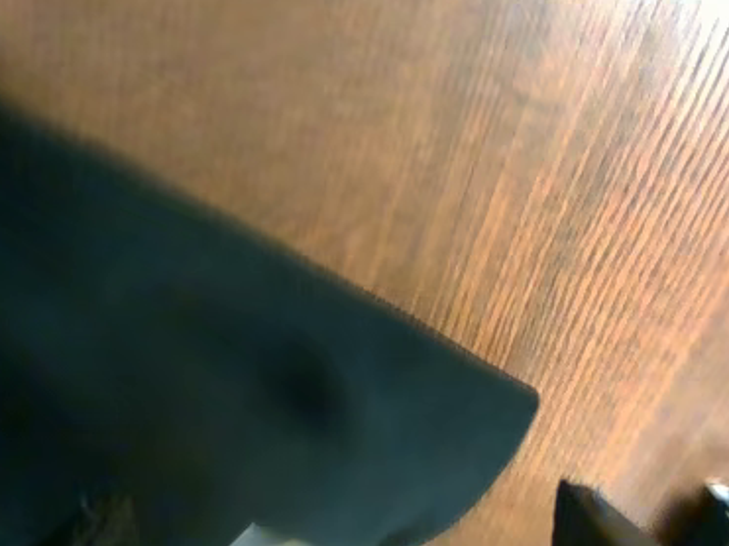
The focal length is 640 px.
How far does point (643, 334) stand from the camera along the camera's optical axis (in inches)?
7.62

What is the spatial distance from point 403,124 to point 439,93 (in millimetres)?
11

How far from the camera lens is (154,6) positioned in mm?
146

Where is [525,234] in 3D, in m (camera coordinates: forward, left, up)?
(0.177, -0.043, 0.010)

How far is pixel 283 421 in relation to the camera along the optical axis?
0.627 feet

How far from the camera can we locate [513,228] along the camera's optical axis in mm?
176

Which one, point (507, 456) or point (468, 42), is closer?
point (468, 42)

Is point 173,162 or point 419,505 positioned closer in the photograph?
point 173,162

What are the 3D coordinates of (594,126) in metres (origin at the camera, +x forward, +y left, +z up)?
(0.166, -0.058, 0.037)

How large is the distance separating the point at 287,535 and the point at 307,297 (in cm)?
9.1

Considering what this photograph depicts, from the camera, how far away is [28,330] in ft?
0.562

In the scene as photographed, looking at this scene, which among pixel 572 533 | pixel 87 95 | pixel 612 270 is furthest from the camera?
pixel 612 270

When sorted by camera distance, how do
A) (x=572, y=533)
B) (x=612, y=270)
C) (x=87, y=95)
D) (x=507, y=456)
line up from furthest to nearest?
(x=507, y=456), (x=612, y=270), (x=87, y=95), (x=572, y=533)

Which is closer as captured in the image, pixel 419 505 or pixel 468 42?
pixel 468 42

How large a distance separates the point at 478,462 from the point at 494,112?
0.110 metres

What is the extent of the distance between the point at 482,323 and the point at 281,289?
59 mm

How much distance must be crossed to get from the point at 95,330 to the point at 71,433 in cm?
3.9

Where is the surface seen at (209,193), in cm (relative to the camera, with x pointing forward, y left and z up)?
(16.6, 4.1, 2.1)

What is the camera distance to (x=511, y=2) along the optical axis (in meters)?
0.152

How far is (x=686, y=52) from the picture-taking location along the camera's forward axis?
0.160 metres

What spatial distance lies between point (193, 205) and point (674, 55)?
0.409 feet

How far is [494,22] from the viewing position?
15.3 cm

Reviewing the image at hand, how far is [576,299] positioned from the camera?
0.187 metres
